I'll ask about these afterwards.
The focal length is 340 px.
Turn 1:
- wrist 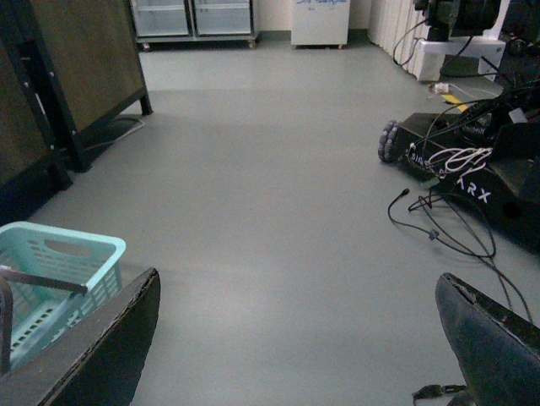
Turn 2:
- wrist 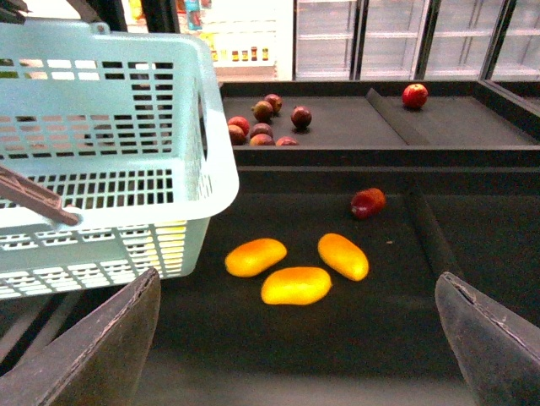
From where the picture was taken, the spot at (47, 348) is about 67 millimeters away.
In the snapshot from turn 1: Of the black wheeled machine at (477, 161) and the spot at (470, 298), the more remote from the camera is the black wheeled machine at (477, 161).
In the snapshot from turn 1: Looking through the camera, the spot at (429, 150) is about 989 millimeters away.
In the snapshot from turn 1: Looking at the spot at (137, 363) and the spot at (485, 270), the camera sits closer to the spot at (137, 363).
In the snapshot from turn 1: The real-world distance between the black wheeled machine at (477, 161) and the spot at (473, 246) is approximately 220 millimeters.
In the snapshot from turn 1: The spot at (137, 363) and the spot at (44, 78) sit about 1256 millimeters from each other.
